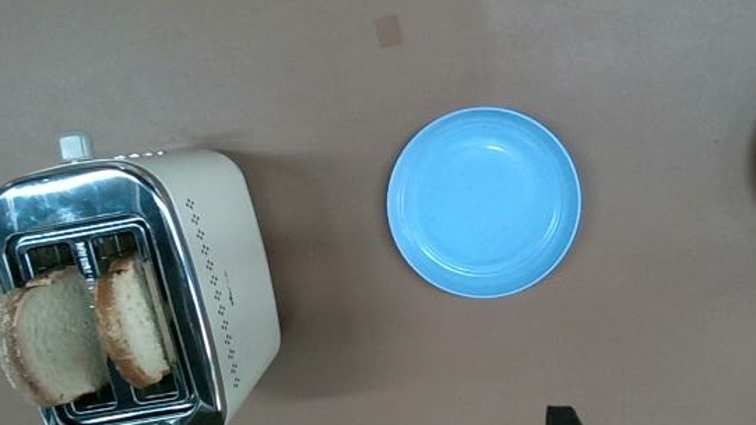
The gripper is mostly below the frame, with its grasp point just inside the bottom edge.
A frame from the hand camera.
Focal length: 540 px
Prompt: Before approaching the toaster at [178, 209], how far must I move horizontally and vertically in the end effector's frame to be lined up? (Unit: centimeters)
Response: left 18.1 cm and up 4.5 cm

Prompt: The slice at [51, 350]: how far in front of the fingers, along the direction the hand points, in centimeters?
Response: 23.6 cm

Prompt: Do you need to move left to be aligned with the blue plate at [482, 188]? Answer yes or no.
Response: no

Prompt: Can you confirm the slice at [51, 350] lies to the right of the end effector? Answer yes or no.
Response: no

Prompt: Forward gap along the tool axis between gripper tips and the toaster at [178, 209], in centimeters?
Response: 26.1 cm

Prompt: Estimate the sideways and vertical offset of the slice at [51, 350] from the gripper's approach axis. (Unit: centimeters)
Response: left 27.1 cm and down 6.0 cm

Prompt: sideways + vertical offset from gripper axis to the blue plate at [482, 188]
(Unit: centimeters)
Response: right 7.2 cm and up 5.5 cm

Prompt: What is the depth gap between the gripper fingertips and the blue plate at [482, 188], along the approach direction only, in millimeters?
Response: 413 mm

